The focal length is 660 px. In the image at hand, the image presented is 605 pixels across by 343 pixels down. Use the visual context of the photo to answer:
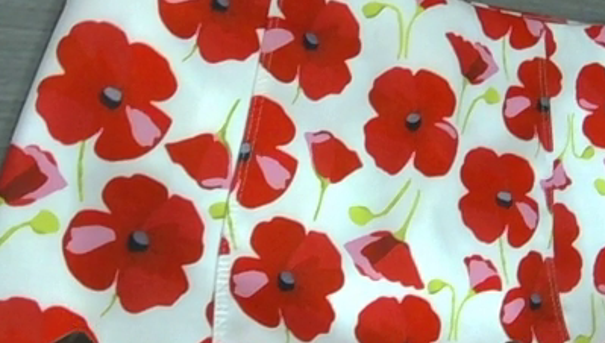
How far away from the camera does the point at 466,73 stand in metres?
0.345

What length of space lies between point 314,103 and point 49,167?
0.388 feet

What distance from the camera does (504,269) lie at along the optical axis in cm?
34.2

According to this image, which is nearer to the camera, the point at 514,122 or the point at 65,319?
the point at 65,319

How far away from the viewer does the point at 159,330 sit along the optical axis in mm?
264

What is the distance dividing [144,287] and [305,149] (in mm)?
91

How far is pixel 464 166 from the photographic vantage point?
33.7 centimetres

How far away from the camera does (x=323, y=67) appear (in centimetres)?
30.6

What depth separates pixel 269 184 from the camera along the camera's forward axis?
0.948 ft

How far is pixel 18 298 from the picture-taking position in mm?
246

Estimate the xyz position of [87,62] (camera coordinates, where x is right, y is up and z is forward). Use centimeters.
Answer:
(-8.6, 4.3, 25.8)

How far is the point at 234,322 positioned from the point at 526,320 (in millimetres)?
162

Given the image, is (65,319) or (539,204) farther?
(539,204)

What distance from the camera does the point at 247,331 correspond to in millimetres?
278

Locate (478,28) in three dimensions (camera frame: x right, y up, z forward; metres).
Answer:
(0.096, 0.078, 0.352)

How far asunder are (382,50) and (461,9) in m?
0.059

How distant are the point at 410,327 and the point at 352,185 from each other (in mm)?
71

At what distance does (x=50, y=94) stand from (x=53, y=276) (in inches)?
2.74

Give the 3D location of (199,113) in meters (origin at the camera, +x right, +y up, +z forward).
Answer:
(-0.044, 0.025, 0.278)

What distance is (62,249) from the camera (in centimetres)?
25.3
